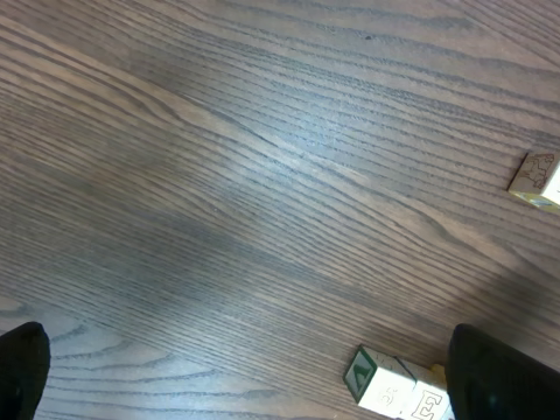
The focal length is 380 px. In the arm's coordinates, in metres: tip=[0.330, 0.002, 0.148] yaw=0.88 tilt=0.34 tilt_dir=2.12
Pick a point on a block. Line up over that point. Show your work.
Block: pixel (555, 179)
Spot straight below the gripper: (214, 229)
Offset right in the picture ≈ 0.212 m
Offset up in the picture ≈ 0.037 m
Picture right, in the arm's axes = (cos(yaw), sin(yaw)) = (cos(0.88), sin(0.88)) = (0.637, 0.771)
Picture up, in the arm's axes = (-sin(yaw), cos(yaw)) = (-0.771, 0.637)
Move = offset right * picture right + offset up * picture up = 0.212 * (0.637, 0.771) + 0.037 * (-0.771, 0.637) = (0.107, 0.187) m
Target = tip + move = (0.330, 0.002) + (0.107, 0.187) = (0.437, 0.189) m
Length of the move = sqrt(0.107^2 + 0.187^2) = 0.215 m
Lined up already (within 0.02 m)? 0.215 >= 0.02, so no
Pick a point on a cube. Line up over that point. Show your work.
Cube: pixel (428, 404)
Spot straight below the gripper: (214, 229)
Offset right in the picture ≈ 0.143 m
Offset up in the picture ≈ -0.114 m
Picture right, in the arm's axes = (cos(yaw), sin(yaw)) = (cos(0.88), sin(0.88)) = (0.637, 0.771)
Picture up, in the arm's axes = (-sin(yaw), cos(yaw)) = (-0.771, 0.637)
Move = offset right * picture right + offset up * picture up = 0.143 * (0.637, 0.771) + (-0.114) * (-0.771, 0.637) = (0.179, 0.038) m
Target = tip + move = (0.330, 0.002) + (0.179, 0.038) = (0.509, 0.040) m
Length of the move = sqrt(0.179^2 + 0.038^2) = 0.183 m
Lined up already (within 0.02 m)? 0.183 >= 0.02, so no
